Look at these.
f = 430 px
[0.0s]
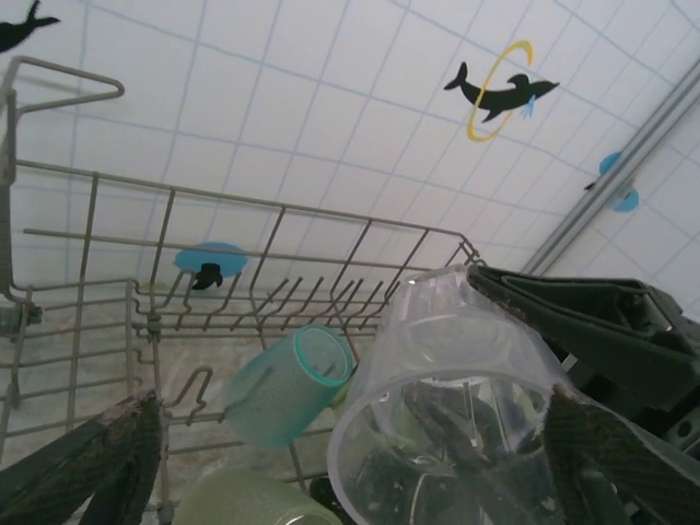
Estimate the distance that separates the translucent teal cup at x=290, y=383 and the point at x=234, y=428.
3.0 inches

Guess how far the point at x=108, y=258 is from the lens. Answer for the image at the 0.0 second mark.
18.7 inches

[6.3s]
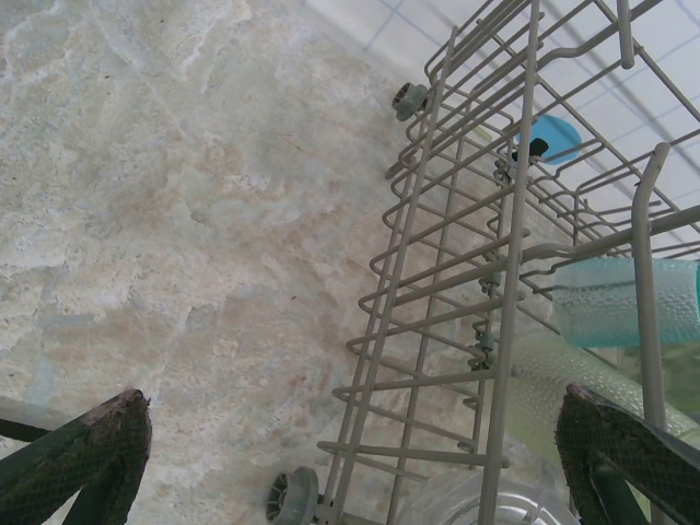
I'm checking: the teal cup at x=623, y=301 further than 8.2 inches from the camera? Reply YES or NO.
YES

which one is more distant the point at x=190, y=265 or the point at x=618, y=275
The point at x=618, y=275

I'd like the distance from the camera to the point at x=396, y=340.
12.8 inches

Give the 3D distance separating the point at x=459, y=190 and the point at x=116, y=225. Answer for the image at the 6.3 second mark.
11.2 inches

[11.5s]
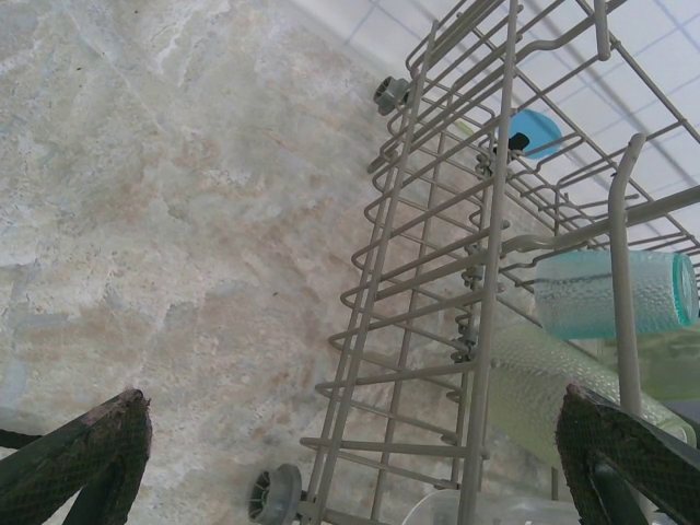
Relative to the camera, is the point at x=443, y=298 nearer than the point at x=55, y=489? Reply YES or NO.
NO

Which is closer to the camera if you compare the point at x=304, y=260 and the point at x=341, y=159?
The point at x=304, y=260

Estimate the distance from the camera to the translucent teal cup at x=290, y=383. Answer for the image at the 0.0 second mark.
12.5 inches

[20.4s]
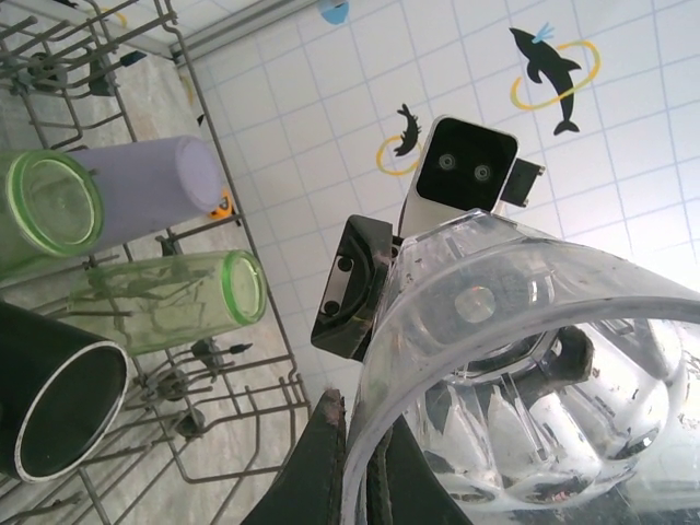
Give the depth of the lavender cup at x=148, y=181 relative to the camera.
12.2 inches

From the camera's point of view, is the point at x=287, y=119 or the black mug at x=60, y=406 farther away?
The point at x=287, y=119

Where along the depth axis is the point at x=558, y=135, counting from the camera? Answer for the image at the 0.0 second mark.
25.1 inches

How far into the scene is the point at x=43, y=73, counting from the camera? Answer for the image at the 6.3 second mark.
9.8 inches

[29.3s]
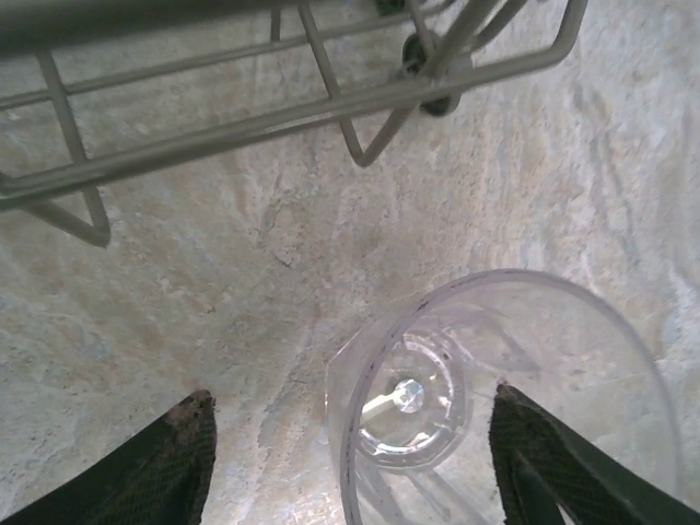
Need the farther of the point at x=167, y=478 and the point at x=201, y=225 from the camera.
The point at x=201, y=225

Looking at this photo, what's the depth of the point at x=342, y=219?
7.3 inches

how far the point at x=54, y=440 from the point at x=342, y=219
5.3 inches

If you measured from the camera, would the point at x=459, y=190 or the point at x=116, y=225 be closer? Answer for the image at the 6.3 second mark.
The point at x=116, y=225

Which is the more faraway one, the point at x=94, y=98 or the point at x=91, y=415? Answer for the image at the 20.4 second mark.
The point at x=94, y=98

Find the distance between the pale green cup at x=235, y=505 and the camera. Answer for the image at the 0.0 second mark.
9.8 inches

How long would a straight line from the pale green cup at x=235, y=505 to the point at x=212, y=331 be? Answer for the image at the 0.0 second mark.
10.4 inches

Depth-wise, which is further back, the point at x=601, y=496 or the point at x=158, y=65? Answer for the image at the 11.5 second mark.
The point at x=158, y=65

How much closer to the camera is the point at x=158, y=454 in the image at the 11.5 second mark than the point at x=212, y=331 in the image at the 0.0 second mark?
10.5 inches

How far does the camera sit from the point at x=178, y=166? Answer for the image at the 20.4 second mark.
12.1 inches

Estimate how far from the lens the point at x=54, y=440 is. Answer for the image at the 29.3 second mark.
5.9 inches

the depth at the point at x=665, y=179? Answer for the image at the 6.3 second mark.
20.4 inches

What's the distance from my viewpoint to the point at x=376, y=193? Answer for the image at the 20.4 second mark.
29.8 inches

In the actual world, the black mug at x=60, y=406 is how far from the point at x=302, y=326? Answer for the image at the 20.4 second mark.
24.5 inches

